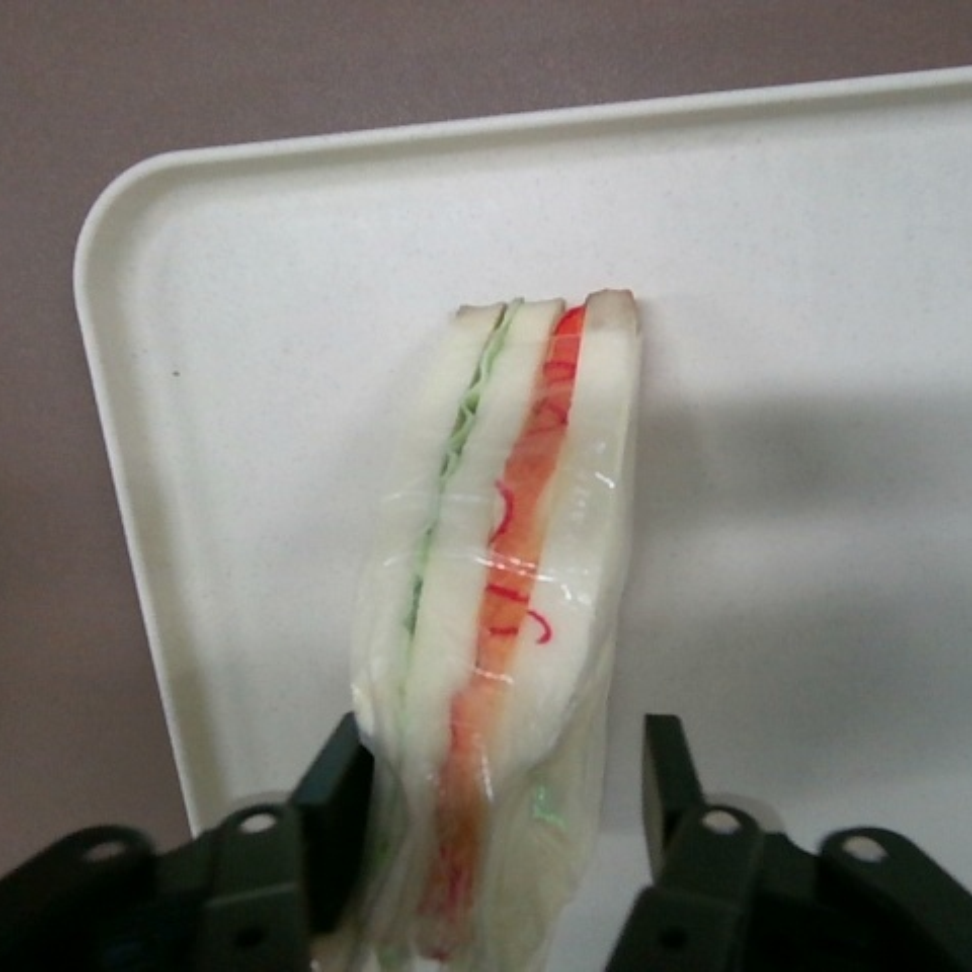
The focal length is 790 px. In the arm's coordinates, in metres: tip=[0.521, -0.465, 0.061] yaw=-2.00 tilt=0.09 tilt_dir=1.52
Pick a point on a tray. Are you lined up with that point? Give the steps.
Tray: at (934, 406)
Where the gripper would land: (516, 748)
Gap right in the image ≈ 0.101 m
Gap up in the image ≈ 0.066 m
Image right, in the arm's axes = (cos(yaw), sin(yaw)) = (cos(-2.00), sin(-2.00)) = (-0.416, -0.909)
Image up, in the arm's axes = (-sin(yaw), cos(yaw)) = (0.909, -0.416)
Move = gap right × image right + gap up × image up = 0.101 × (-0.416, -0.909) + 0.066 × (0.909, -0.416) = (0.018, -0.119) m
Goal = tip + move = (0.521, -0.465) + (0.018, -0.119) = (0.539, -0.584) m
Length of the move = √(0.018² + (-0.119)²) = 0.120 m
Lined up (within 0.02 m)? 0.120 ≥ 0.02, so no
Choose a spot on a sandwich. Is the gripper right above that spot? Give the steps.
Sandwich: at (509, 606)
Where the gripper would land: (516, 748)
Gap right in the image ≈ 0.003 m
Gap up in the image ≈ 0.039 m
Image right, in the arm's axes = (cos(yaw), sin(yaw)) = (cos(-2.00), sin(-2.00)) = (-0.416, -0.909)
Image up, in the arm's axes = (-sin(yaw), cos(yaw)) = (0.909, -0.416)
Move = gap right × image right + gap up × image up = 0.003 × (-0.416, -0.909) + 0.039 × (0.909, -0.416) = (0.034, -0.019) m
Goal = tip + move = (0.521, -0.465) + (0.034, -0.019) = (0.555, -0.484) m
Length of the move = √(0.034² + (-0.019)²) = 0.039 m
Lined up (within 0.02 m)? 0.039 ≥ 0.02, so no
